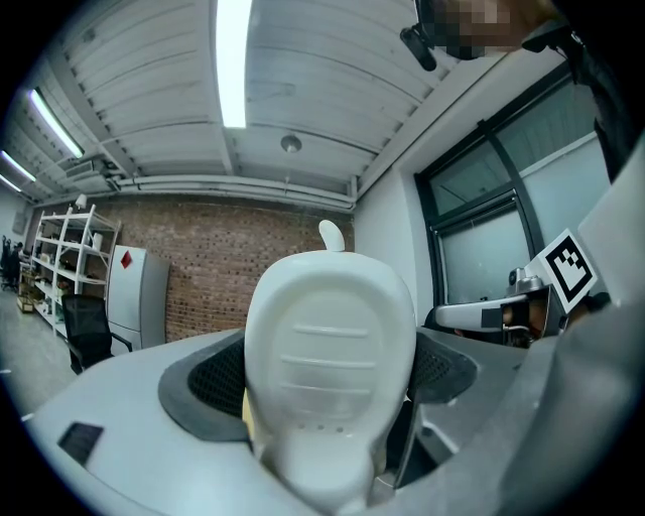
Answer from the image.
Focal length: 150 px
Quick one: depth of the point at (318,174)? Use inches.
About 80.4 inches from the camera.

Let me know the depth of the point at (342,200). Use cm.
Roughly 198.8 centimeters.

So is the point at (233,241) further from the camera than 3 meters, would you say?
No

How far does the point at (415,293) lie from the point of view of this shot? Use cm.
The camera is 118.7 centimeters from the point at (415,293).

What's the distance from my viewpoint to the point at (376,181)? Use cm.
I'd estimate 191.8 centimeters.

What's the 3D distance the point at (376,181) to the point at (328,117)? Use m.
Roughly 1.048 meters in a straight line.

